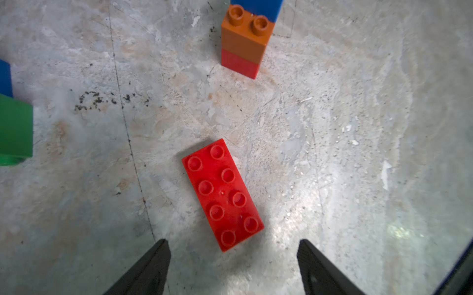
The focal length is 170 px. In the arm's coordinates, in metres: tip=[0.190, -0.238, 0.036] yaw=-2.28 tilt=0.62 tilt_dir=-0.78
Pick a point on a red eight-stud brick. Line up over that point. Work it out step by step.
Red eight-stud brick: pixel (223, 195)
Spot straight below the gripper: (232, 237)
Gap right in the picture ≈ -0.007 m
Gap up in the picture ≈ 0.024 m
Picture right, in the arm's axes = (cos(yaw), sin(yaw)) = (cos(-2.28), sin(-2.28)) = (-0.651, -0.759)
Picture up, in the arm's axes = (-sin(yaw), cos(yaw)) = (0.759, -0.651)
Move = gap right × picture right + gap up × picture up = -0.007 × (-0.651, -0.759) + 0.024 × (0.759, -0.651) = (0.023, -0.010) m
Target = tip + move = (0.190, -0.238) + (0.023, -0.010) = (0.213, -0.248) m
Length of the move = √(0.023² + (-0.010)²) = 0.025 m
Lined up before moving (within 0.02 m)? 0.025 ≥ 0.02, so no
